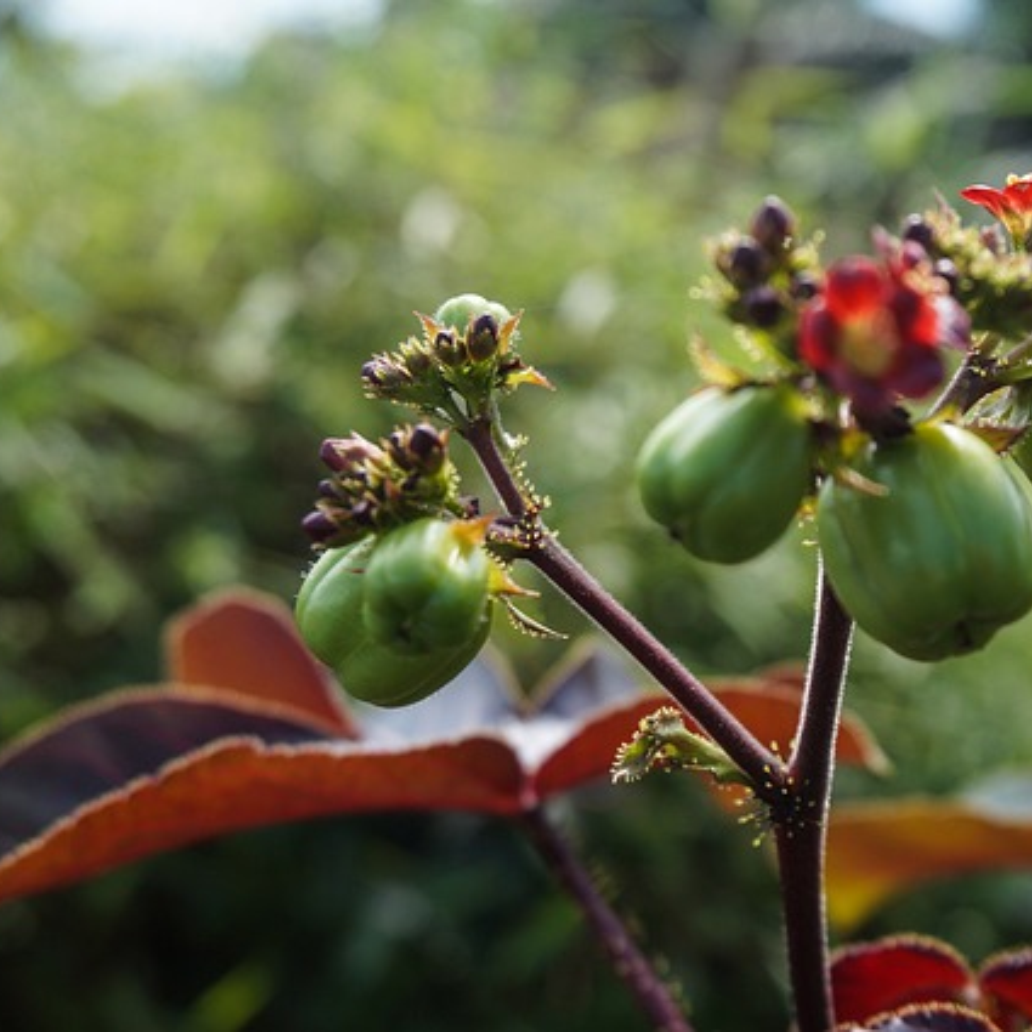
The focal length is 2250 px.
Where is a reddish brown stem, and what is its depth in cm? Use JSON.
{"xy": [630, 627], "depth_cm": 12.6}
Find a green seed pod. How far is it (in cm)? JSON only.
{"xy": [933, 545], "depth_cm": 11.8}
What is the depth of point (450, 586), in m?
0.12
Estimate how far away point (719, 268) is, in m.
0.12
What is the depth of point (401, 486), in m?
0.13
